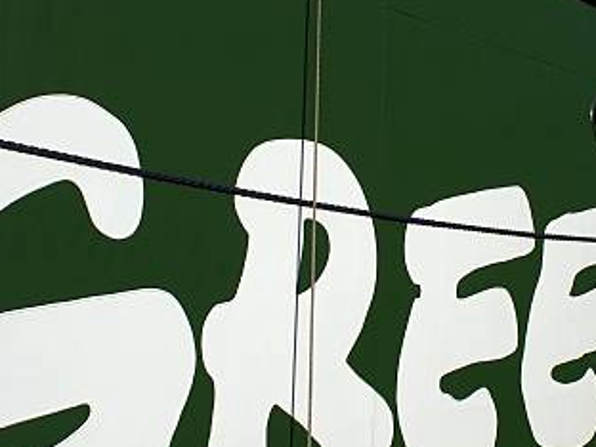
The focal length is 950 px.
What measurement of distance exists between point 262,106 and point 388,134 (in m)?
0.43

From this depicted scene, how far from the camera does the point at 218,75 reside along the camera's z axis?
7.01 ft

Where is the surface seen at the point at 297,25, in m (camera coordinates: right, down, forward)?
(0.00, -0.48, 2.31)

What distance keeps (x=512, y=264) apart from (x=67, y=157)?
152cm

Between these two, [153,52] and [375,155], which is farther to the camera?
[375,155]

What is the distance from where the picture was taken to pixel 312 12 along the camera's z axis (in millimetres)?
2344

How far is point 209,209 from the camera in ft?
6.86

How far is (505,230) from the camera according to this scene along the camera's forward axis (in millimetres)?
2792

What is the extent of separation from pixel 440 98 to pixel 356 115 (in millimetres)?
362

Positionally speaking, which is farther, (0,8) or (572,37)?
(572,37)

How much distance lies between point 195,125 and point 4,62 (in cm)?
44

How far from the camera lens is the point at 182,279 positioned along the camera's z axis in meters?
2.04

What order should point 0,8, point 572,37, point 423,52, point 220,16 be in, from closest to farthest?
point 0,8
point 220,16
point 423,52
point 572,37

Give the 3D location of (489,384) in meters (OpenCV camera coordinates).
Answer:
(0.56, 0.47, 2.77)

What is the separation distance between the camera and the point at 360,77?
96.3 inches

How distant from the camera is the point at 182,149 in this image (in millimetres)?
2064

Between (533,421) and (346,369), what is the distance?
2.84 feet

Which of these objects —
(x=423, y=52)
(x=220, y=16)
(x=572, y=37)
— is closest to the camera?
(x=220, y=16)

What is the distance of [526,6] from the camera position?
9.77 feet

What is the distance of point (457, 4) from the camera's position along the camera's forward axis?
274cm

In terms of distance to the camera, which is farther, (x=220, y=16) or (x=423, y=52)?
(x=423, y=52)

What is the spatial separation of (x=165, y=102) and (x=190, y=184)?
0.19 m

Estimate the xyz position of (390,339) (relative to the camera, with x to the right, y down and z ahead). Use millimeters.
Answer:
(242, 300, 2472)
